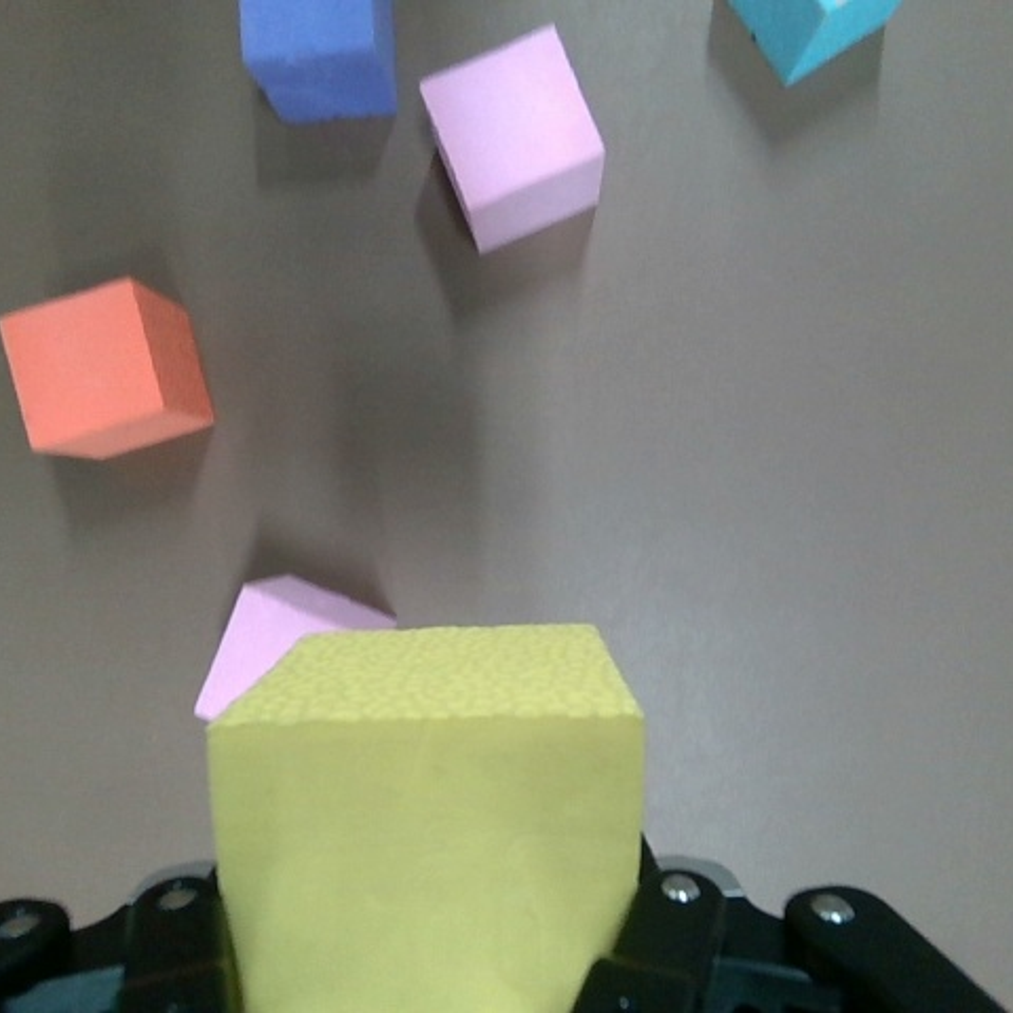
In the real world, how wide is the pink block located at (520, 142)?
2.5 in
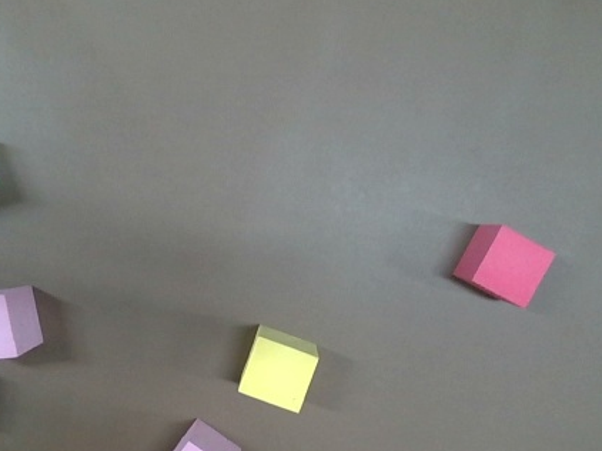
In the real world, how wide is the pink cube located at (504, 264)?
3.0 in
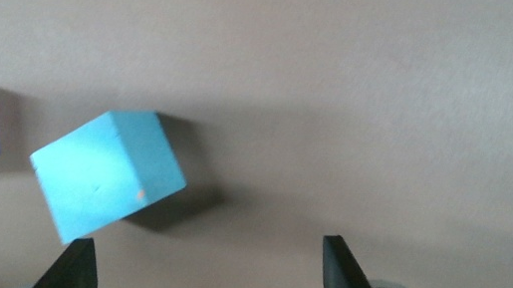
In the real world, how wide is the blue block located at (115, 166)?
2.3 in
